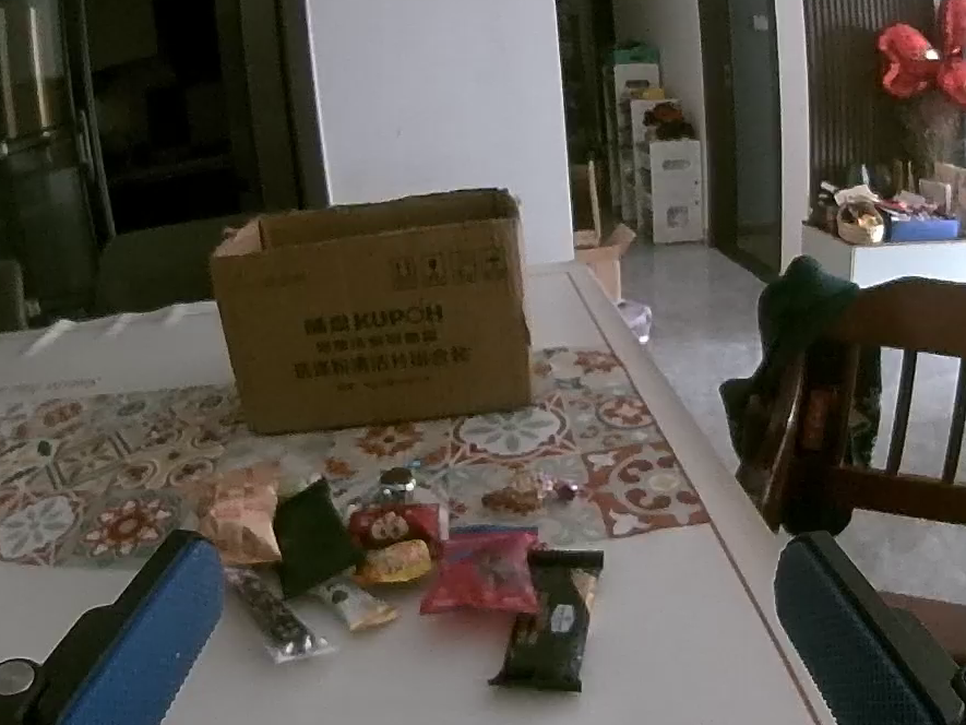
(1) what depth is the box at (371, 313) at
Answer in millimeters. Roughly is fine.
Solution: ~482 mm
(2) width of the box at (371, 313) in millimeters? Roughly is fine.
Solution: ~226 mm
